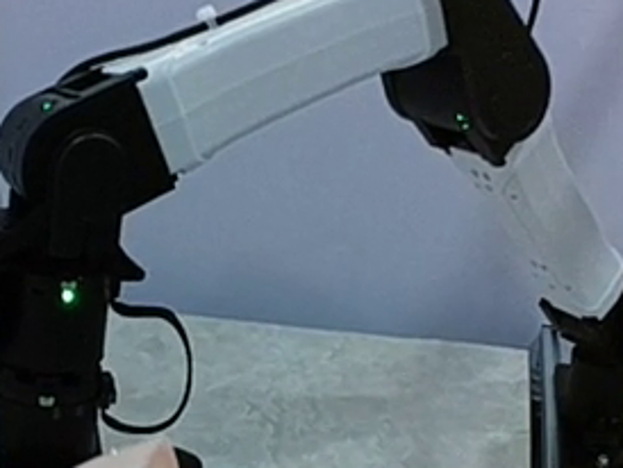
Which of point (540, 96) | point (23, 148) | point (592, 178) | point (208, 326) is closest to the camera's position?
point (23, 148)

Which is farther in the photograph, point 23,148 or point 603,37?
point 603,37

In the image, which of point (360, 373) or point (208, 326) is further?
point (208, 326)

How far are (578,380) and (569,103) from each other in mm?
317

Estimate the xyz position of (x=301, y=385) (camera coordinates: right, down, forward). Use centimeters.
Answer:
(-1.0, 14.5, 73.6)

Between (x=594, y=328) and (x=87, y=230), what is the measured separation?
0.412 metres

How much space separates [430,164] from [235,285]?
0.934 ft

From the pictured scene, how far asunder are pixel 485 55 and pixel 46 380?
11.35 inches

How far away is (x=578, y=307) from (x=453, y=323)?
1.113ft

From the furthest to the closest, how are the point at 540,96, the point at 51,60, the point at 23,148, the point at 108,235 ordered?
the point at 51,60
the point at 540,96
the point at 108,235
the point at 23,148

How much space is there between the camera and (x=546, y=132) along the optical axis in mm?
475

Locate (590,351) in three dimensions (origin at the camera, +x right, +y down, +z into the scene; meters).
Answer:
(0.229, 0.092, 0.601)

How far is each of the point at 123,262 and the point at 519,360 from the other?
1.792 ft

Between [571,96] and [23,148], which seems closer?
[23,148]

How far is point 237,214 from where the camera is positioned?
928mm

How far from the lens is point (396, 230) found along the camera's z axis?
0.882 m

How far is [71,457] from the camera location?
1.171 feet

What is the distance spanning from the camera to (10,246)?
325 millimetres

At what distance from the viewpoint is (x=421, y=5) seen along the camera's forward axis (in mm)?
396

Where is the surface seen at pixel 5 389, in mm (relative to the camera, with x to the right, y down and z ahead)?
(-146, 73, 345)

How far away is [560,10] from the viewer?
0.776 m

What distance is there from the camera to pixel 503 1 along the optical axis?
416 millimetres

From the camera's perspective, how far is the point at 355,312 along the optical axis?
92.1cm
